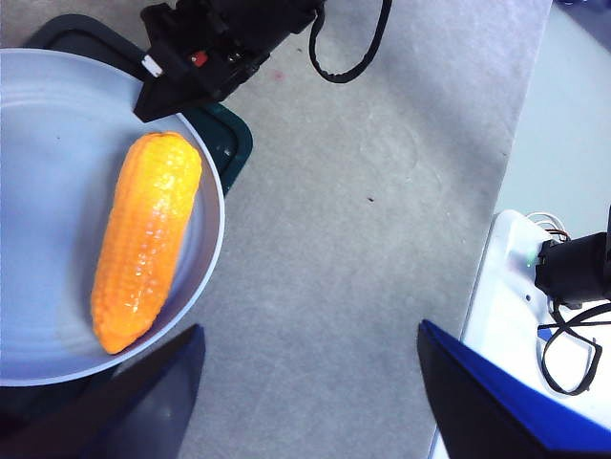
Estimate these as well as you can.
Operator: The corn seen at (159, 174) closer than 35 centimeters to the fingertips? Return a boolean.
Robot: true
